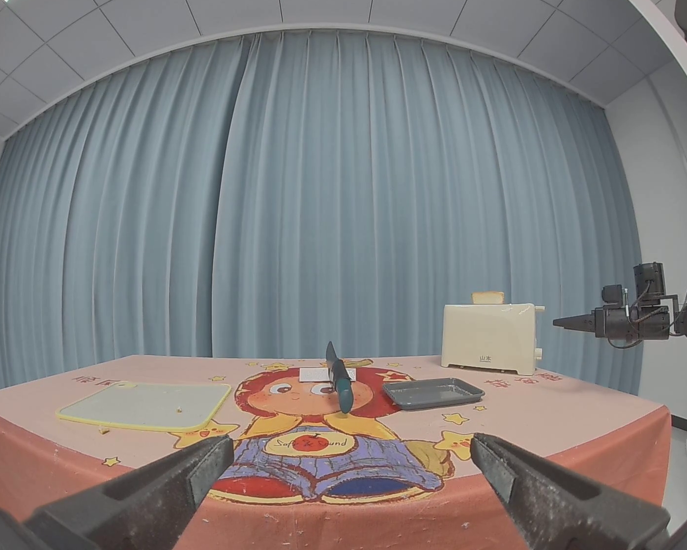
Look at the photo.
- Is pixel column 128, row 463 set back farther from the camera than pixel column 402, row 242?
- No.
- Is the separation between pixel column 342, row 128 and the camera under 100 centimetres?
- No.
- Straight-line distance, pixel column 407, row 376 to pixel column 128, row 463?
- 51.1 centimetres.
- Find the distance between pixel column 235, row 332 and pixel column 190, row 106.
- 134.8 centimetres.
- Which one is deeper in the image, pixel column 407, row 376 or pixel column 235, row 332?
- Pixel column 235, row 332.
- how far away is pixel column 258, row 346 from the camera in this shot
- 111.0 centimetres.
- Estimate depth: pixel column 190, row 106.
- 125.6 centimetres.
